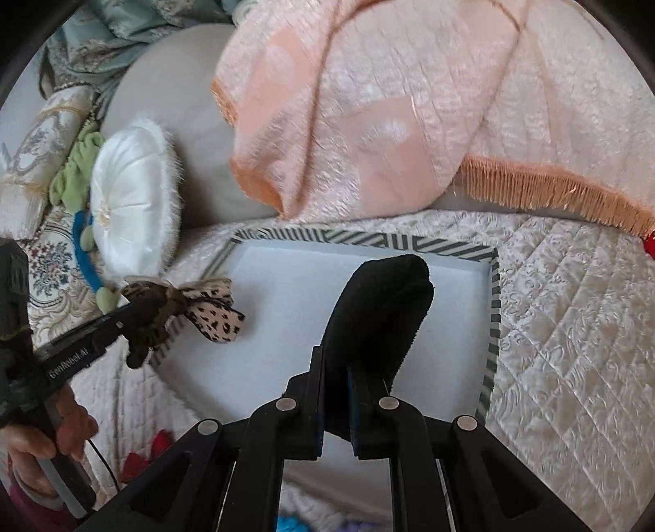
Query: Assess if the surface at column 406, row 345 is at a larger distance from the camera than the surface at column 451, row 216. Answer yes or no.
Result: no
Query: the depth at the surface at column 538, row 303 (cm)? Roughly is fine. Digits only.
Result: 17
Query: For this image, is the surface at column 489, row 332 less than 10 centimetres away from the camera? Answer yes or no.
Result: no
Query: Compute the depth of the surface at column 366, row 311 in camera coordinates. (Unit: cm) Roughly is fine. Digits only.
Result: 11
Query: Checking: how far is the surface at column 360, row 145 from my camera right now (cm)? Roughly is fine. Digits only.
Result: 26
